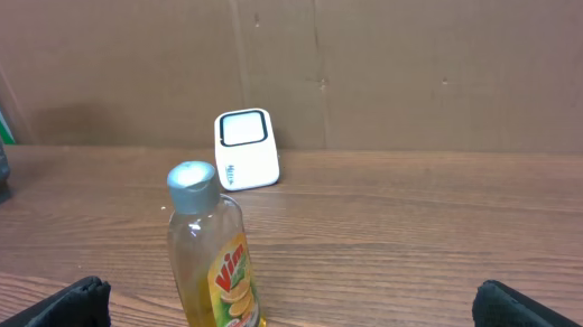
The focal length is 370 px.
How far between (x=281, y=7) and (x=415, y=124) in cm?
28.7

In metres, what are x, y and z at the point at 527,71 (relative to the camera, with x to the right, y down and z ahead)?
(0.339, -0.133, 0.509)

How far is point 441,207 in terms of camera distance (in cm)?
44.7

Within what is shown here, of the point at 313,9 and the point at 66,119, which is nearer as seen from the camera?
the point at 313,9

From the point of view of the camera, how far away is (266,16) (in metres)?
0.59

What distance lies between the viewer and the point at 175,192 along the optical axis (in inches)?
9.01

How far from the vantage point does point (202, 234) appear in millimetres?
236

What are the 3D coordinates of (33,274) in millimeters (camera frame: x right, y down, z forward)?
(-298, 129, 423)

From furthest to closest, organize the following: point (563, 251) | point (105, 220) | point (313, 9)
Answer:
point (313, 9) > point (105, 220) > point (563, 251)

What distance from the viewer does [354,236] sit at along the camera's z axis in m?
0.42

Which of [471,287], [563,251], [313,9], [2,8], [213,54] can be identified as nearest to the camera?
[471,287]

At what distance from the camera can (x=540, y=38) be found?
1.597 feet

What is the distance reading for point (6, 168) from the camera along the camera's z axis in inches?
23.79

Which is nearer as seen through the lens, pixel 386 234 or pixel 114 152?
pixel 386 234

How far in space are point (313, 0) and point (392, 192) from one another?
31.6 centimetres

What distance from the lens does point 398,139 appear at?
612mm

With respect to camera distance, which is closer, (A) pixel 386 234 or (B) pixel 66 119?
(A) pixel 386 234

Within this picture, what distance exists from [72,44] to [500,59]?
78.4 centimetres

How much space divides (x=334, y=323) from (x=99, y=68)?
2.276 feet

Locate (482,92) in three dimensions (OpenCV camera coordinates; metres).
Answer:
(0.289, -0.108, 0.540)

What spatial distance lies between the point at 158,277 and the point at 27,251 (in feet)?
0.69

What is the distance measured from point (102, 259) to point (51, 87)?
0.56 m

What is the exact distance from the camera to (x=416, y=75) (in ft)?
1.83
